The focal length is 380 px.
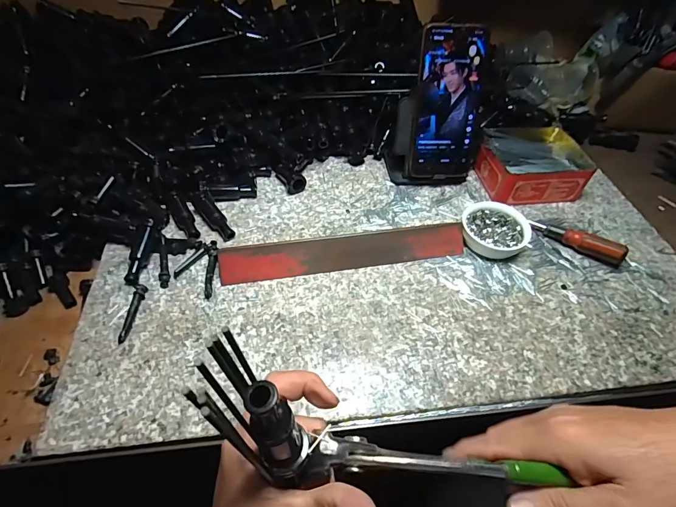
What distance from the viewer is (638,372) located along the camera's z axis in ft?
1.126

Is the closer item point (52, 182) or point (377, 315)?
point (377, 315)

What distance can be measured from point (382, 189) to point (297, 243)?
0.528ft

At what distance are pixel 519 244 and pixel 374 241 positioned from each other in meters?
0.159

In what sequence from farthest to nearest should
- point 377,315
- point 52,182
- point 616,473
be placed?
point 52,182 → point 377,315 → point 616,473

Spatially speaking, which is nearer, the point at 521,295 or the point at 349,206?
the point at 521,295

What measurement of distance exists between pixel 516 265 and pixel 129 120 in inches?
20.51

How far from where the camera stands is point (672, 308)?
0.393 meters

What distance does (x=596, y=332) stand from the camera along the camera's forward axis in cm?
36.9

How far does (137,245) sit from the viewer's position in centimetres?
38.7

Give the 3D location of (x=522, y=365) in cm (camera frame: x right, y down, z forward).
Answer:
(16.5, 10.1, 34.2)

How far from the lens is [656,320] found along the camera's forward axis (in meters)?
0.382

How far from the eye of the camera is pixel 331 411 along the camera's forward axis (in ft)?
1.007

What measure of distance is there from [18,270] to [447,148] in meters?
0.501

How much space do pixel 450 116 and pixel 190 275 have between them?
35.0cm

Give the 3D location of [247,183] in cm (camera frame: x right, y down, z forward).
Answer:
(-11.2, -8.6, 47.4)

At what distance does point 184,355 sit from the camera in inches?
13.15

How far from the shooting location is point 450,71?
0.439 m

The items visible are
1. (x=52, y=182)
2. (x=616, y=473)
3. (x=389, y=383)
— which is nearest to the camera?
(x=616, y=473)

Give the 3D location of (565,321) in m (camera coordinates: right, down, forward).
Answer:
(0.224, 0.067, 0.377)

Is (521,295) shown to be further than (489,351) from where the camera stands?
Yes

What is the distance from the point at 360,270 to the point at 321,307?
6.3cm

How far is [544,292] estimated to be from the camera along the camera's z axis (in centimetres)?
39.9
